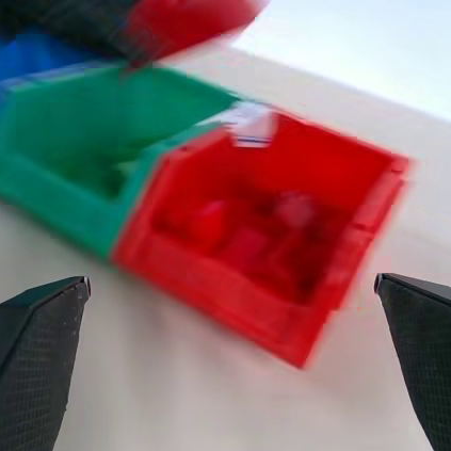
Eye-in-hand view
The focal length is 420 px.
Q1. To grasp the red bin seen at (257, 235), what opening width is needed?
A1. 114mm

Q2. How much distance separates the camera from the red bin seen at (257, 235)?
A2. 259mm

